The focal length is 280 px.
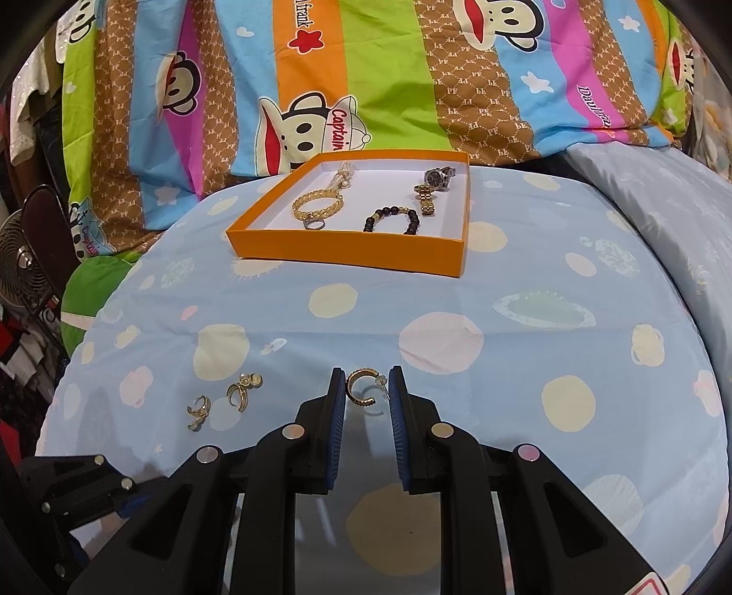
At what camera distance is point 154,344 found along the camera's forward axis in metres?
0.201

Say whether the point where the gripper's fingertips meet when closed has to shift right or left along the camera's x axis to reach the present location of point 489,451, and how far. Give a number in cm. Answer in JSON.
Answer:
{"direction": "right", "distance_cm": 3.7}

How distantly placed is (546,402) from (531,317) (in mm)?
59

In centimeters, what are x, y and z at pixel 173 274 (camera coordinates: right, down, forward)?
(-22.3, -3.8, 27.1)

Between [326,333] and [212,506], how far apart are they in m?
0.133

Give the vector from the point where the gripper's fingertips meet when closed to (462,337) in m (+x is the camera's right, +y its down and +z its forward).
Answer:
(0.055, -0.019, 0.031)

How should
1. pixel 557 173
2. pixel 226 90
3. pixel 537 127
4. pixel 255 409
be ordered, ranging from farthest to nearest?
pixel 226 90 > pixel 557 173 > pixel 537 127 > pixel 255 409

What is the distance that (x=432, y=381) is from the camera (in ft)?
0.479

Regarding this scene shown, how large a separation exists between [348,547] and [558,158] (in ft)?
1.701

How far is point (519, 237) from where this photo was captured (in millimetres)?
214

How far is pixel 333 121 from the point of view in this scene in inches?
16.78

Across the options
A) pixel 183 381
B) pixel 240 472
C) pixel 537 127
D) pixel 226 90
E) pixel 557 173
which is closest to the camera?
pixel 240 472

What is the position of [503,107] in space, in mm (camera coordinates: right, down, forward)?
(229, -338, 349)

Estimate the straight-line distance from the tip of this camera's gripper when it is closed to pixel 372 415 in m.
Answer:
0.021

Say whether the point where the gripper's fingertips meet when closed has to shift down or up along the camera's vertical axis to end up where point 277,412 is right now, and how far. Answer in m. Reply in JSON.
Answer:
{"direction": "down", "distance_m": 0.022}

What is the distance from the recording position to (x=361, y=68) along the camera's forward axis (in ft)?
1.215

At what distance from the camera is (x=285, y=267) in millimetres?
233

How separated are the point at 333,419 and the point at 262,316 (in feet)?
0.435

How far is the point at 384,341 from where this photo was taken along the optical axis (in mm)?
168

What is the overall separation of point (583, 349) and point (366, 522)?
0.511 feet

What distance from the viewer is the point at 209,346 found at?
18.8 centimetres

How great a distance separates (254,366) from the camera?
0.170 m

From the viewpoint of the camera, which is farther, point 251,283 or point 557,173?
point 557,173

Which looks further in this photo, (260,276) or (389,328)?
(260,276)

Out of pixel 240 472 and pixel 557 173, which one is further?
pixel 557 173

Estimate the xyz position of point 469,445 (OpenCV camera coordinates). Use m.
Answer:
(0.030, 0.040, 0.072)

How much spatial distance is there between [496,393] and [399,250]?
11.3 cm
